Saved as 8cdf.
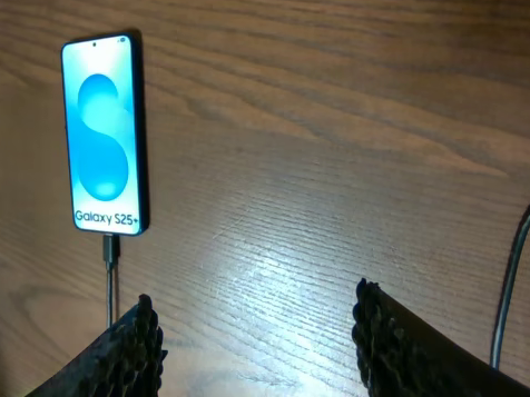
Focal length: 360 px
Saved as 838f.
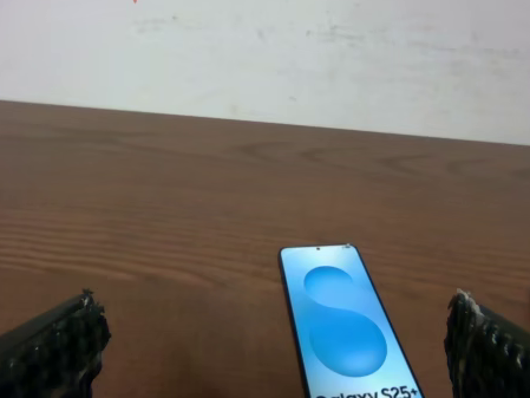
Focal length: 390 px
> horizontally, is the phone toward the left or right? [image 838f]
right
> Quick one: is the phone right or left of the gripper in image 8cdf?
left
